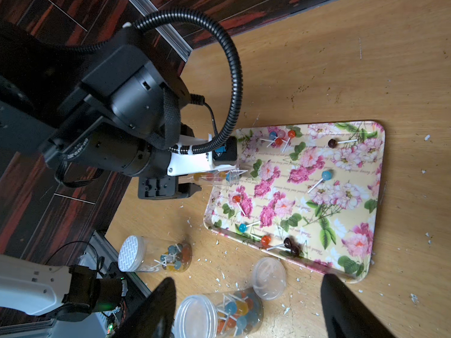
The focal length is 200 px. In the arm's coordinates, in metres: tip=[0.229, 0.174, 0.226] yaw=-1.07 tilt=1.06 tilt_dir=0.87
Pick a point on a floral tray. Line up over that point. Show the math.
Floral tray: at (327, 218)
Spot straight below the gripper: (338, 288)
Error right in the image ≈ 0.003 m
Error up in the image ≈ 0.083 m
Image right, in the arm's axes = (cos(yaw), sin(yaw)) = (cos(-1.07), sin(-1.07)) = (0.480, -0.877)
Image up, in the arm's axes = (-sin(yaw), cos(yaw)) = (0.877, 0.480)
Move = error right * image right + error up * image up = 0.003 * (0.480, -0.877) + 0.083 * (0.877, 0.480) = (0.074, 0.037) m
Goal = tip + move = (0.229, 0.174) + (0.074, 0.037) = (0.303, 0.211) m
Distance to move = sqrt(0.074^2 + 0.037^2) = 0.083 m
Lined up before the move (within 0.02 m)? 0.083 >= 0.02, so no
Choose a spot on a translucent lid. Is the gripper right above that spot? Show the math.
Translucent lid: at (132, 250)
Spot straight below the gripper: (338, 288)
Error right in the image ≈ -0.286 m
Error up in the image ≈ 0.047 m
Image right, in the arm's axes = (cos(yaw), sin(yaw)) = (cos(-1.07), sin(-1.07)) = (0.480, -0.877)
Image up, in the arm's axes = (-sin(yaw), cos(yaw)) = (0.877, 0.480)
Move = error right * image right + error up * image up = -0.286 * (0.480, -0.877) + 0.047 * (0.877, 0.480) = (-0.096, 0.273) m
Goal = tip + move = (0.229, 0.174) + (-0.096, 0.273) = (0.133, 0.447) m
Distance to move = sqrt((-0.096)^2 + 0.273^2) = 0.289 m
Lined up (within 0.02 m)? 0.289 >= 0.02, so no
